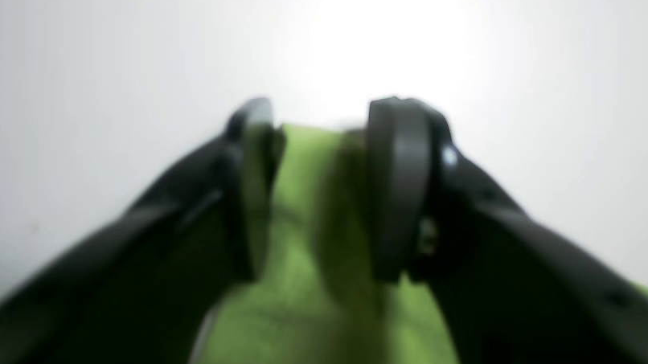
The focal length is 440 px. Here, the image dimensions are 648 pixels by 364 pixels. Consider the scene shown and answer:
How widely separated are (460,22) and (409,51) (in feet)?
0.056

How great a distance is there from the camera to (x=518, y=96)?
4.79 inches

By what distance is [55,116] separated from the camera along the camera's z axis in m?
0.109

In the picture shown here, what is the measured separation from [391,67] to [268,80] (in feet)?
0.111

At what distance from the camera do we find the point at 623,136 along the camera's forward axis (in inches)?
4.94

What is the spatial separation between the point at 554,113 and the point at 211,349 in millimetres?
112

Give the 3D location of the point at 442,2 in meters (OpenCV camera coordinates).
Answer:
(0.033, -0.051, 0.120)

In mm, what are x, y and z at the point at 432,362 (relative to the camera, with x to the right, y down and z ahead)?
(27, 45, 110)

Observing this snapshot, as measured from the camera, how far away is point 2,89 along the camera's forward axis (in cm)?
10.8

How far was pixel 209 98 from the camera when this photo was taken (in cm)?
11.3

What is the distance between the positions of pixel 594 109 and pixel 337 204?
0.080 meters

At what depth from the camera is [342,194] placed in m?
0.115

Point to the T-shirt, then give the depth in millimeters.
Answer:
[305,350], 112 millimeters

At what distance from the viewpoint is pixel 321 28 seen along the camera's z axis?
11.6cm

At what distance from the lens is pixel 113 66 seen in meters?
0.110
